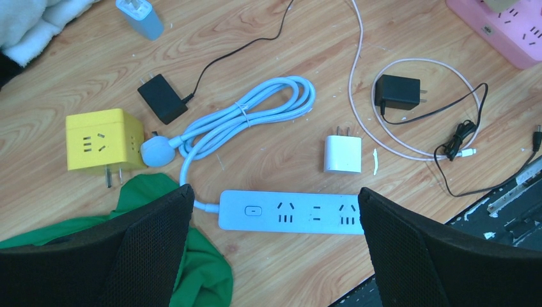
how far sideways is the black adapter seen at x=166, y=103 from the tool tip My estimate is 0.132 metres to the left.
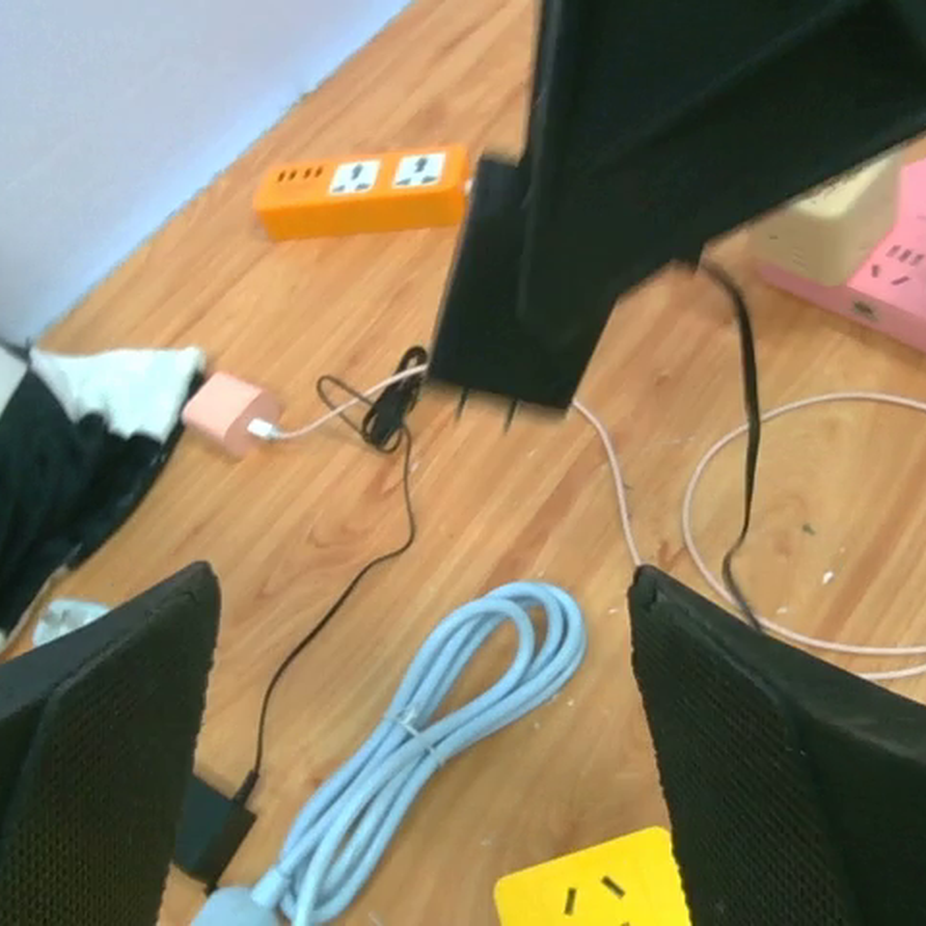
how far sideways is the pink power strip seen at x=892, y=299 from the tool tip My estimate is 0.231 metres to the right.
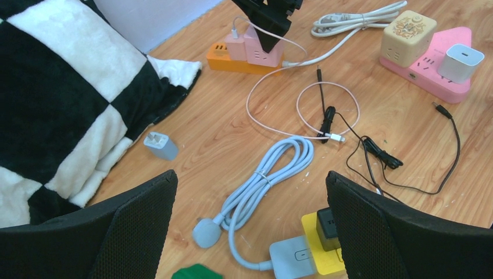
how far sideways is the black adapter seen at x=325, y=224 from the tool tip My estimate is 0.063 metres to the right.
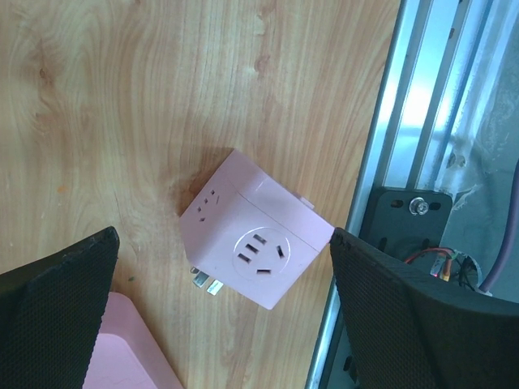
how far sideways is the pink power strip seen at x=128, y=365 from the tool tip My estimate is 0.056 metres to the left.
